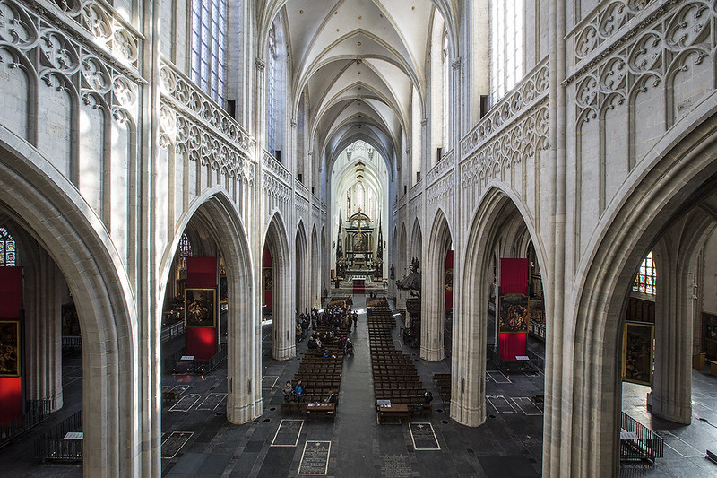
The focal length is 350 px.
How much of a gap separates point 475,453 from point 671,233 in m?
8.87

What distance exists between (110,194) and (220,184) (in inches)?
162

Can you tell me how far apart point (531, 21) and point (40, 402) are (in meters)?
17.3

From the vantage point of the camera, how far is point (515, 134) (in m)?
8.05

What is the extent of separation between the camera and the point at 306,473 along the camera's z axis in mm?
8430

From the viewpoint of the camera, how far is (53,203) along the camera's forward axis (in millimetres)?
4648

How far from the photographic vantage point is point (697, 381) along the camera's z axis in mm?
14039

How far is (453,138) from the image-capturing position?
1293 centimetres

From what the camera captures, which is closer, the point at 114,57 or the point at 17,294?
the point at 114,57

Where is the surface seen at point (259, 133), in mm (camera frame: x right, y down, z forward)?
(-3468, -3703, 12359)

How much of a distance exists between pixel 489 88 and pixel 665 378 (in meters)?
10.6

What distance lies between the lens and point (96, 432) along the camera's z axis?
5391 mm

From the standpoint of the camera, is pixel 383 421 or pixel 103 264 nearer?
pixel 103 264

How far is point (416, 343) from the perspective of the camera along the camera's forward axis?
19.7 m

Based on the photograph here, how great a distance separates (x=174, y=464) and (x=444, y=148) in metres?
15.8

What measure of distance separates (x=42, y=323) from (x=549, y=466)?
14592mm

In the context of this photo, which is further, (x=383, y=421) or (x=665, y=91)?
(x=383, y=421)

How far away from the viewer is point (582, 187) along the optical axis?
5742 millimetres

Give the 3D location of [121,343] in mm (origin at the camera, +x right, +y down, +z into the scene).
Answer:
(-3757, 1647, 5594)

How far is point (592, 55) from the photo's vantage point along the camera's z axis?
532 centimetres

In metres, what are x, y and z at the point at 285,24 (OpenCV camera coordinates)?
(-3.45, -10.11, 16.66)

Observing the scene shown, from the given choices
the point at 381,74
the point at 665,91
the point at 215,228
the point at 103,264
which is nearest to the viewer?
the point at 665,91

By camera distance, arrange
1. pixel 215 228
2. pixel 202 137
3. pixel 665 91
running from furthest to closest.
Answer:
pixel 215 228 → pixel 202 137 → pixel 665 91
